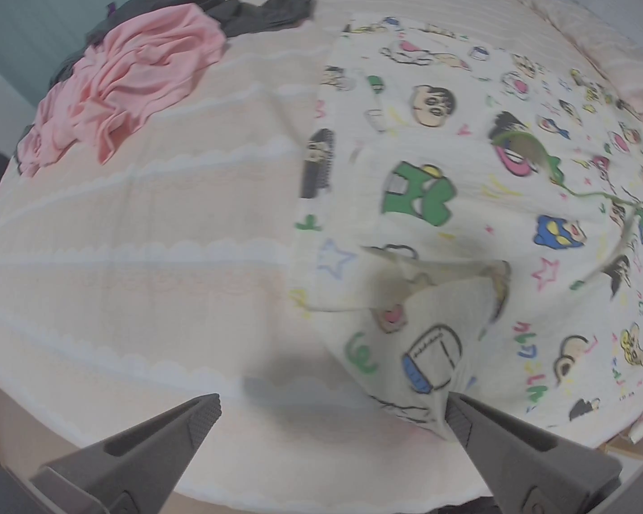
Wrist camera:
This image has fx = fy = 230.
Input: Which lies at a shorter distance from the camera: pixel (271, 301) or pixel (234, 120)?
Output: pixel (271, 301)
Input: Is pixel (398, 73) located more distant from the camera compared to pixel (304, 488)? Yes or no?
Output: yes
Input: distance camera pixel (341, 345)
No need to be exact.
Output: about 115 mm
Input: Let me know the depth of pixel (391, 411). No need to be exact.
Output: about 100 mm
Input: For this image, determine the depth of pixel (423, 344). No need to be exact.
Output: about 97 mm
